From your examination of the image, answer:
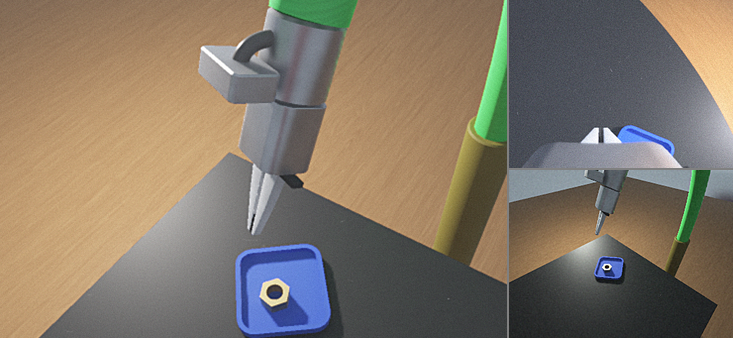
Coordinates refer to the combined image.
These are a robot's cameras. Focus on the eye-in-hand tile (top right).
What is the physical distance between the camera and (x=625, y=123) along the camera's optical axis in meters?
0.40

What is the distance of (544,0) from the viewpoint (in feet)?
1.91

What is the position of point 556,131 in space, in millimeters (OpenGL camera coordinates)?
(-162, -123, -390)

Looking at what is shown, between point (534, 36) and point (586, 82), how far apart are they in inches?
10.71

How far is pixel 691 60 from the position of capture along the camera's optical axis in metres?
1.50

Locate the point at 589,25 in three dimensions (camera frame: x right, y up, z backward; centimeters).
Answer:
(-10.0, 19.2, -51.3)

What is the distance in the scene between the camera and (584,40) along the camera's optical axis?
0.49m

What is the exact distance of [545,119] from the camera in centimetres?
40.3

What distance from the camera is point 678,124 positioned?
39.0 cm

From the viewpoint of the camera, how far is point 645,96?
1.374 feet

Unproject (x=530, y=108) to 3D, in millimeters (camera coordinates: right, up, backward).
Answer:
(-250, -70, -415)

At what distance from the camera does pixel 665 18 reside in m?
1.70

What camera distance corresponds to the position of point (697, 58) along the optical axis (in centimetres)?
150.8
